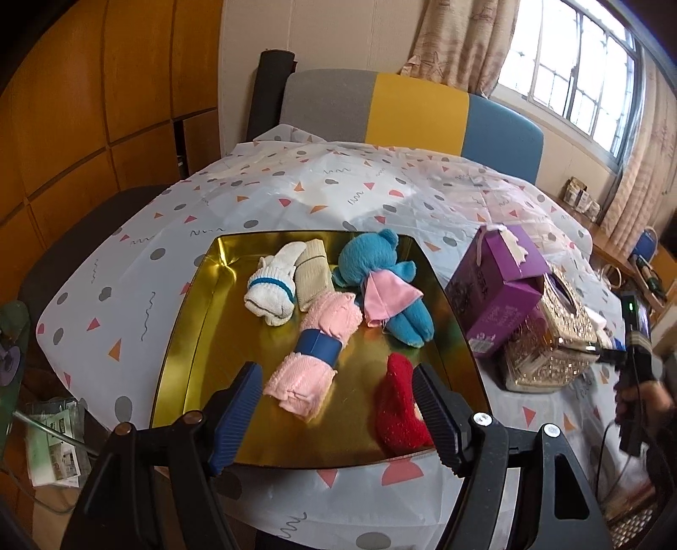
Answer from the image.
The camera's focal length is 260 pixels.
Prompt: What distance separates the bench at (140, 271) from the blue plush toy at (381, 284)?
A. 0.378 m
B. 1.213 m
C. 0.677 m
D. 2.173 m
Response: A.

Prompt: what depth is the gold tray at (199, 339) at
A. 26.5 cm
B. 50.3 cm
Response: A.

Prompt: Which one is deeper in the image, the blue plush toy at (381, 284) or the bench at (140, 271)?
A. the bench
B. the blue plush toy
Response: A.

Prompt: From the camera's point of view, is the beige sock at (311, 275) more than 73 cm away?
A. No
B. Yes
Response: A.

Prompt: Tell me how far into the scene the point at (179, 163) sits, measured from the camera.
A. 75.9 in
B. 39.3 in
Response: B.

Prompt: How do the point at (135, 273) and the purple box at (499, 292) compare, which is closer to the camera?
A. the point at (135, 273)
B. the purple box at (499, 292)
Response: B.

